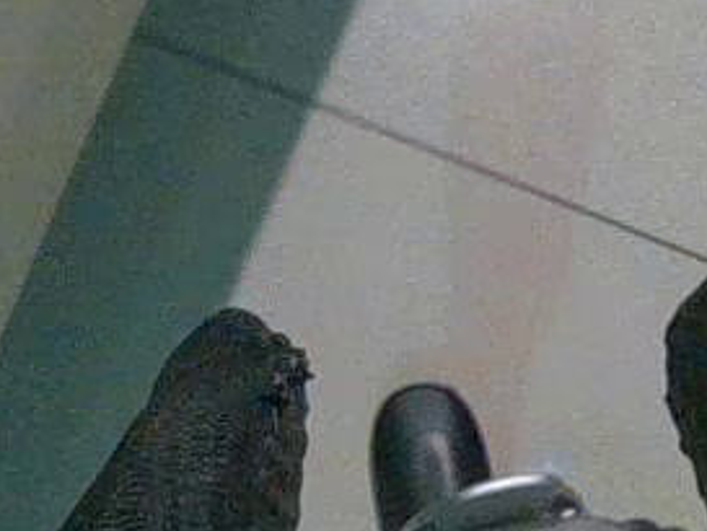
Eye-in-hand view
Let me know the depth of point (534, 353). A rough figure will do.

63 cm

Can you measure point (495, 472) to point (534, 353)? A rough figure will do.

8 cm

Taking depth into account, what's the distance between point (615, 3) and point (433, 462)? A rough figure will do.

30 cm

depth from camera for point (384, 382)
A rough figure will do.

64 cm

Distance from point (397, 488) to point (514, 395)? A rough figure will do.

9 cm

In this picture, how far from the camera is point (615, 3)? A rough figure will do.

64 cm

